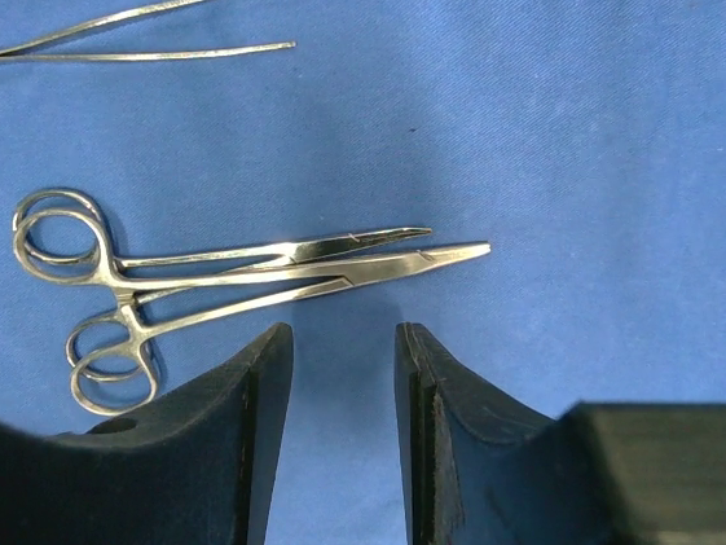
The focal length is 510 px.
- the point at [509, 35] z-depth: 5.2 inches.
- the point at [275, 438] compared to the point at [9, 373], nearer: The point at [275, 438].
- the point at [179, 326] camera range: 6.3 inches.
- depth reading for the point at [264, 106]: 5.5 inches.
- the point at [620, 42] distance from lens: 5.1 inches.
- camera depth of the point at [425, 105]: 5.4 inches.
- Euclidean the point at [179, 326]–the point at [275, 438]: 2.3 inches.
